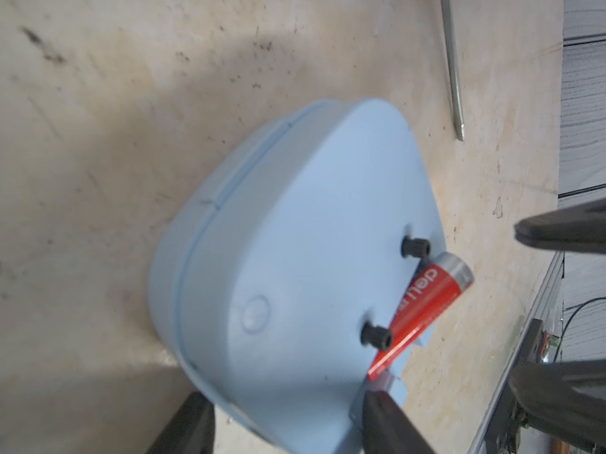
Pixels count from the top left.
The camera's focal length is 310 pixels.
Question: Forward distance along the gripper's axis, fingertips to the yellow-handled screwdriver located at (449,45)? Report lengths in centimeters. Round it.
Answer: I'd say 14 centimeters.

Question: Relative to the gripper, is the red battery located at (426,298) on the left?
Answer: no

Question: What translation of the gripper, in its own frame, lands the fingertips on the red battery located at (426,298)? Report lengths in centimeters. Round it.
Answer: The gripper should go 5 centimeters right, 2 centimeters up and 2 centimeters forward.

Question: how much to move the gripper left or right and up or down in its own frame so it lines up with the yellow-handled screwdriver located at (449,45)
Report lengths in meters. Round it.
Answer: Shift 0.10 meters right and 0.09 meters up.

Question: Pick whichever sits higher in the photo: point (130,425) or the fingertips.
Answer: In the photo, the fingertips appear higher than point (130,425).

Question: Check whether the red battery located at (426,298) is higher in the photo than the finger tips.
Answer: Yes.

